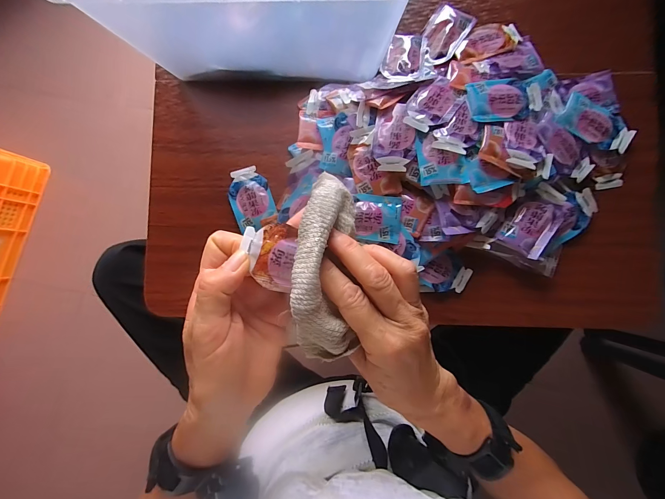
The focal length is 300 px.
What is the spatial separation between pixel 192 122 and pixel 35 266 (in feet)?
5.797

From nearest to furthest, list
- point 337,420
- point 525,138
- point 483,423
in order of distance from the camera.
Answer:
point 483,423 < point 525,138 < point 337,420

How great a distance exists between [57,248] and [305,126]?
5.873 feet

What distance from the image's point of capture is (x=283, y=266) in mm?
208

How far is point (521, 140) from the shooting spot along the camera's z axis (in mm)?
304

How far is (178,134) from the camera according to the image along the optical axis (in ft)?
1.145

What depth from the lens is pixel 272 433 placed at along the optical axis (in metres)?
0.355

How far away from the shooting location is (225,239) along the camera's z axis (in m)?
0.208

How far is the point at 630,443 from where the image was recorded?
795 millimetres

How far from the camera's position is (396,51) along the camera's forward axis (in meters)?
0.334

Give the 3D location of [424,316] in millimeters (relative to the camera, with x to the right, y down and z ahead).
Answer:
(67, 49, 216)

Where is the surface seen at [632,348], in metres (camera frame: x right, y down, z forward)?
(0.716, 0.236, 0.705)

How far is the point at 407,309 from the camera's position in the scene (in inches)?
7.93

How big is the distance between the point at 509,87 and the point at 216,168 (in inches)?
13.12

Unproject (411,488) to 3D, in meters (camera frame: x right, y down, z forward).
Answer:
(0.063, 0.193, 0.239)

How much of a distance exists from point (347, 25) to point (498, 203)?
24.4cm

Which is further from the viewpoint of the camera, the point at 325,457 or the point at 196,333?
the point at 325,457

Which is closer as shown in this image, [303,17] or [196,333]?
[196,333]

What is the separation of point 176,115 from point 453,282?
0.375 m

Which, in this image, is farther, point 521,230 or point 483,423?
point 521,230

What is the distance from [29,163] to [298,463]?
44.11 inches

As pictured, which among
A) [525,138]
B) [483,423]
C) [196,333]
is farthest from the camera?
[525,138]

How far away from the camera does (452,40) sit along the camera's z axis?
335 mm
